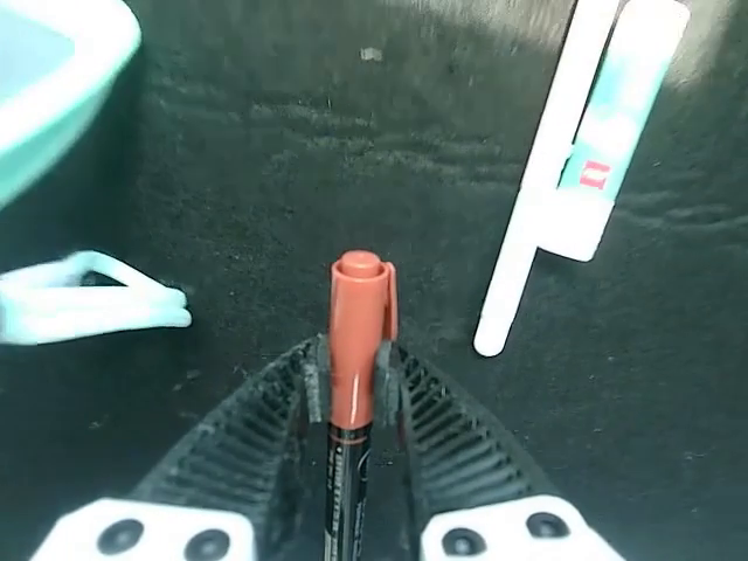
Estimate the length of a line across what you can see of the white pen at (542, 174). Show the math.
Real size ≈ 1.4 cm
Edge pixels: (525, 169), (558, 180)
Size in the image = √((558 - 525)² + (180 - 169)²) = 35 px
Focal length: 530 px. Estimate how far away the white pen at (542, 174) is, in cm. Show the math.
Depth = focal length · real size / size in the image = 530 · 1.4 / 35 = 21.2 cm
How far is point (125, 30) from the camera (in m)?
0.199
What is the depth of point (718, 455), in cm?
23.1
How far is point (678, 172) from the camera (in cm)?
21.0
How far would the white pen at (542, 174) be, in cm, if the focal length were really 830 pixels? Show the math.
Depth = focal length · real size / size in the image = 830 · 1.4 / 35 = 33.2 cm
